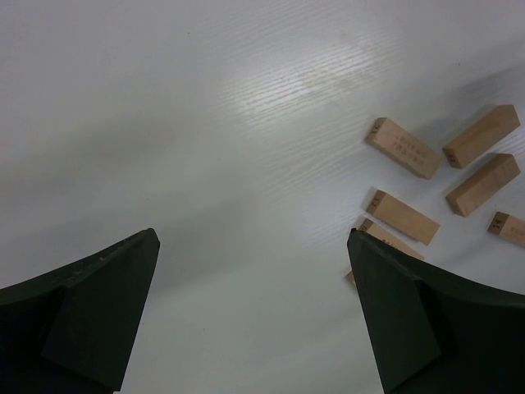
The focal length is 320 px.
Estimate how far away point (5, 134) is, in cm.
24.4
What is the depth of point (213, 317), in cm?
31.1
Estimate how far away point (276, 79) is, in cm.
27.4
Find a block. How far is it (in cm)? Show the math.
Position in the image: (500, 122)
Endpoints: (473, 124), (491, 147)
Apparent span = sqrt((491 - 473)^2 + (147 - 124)^2) = 29 px
Real span: about 2.9 cm
Depth = focal length * real span / apparent span = 320 * 2.9 / 29 = 32.0 cm
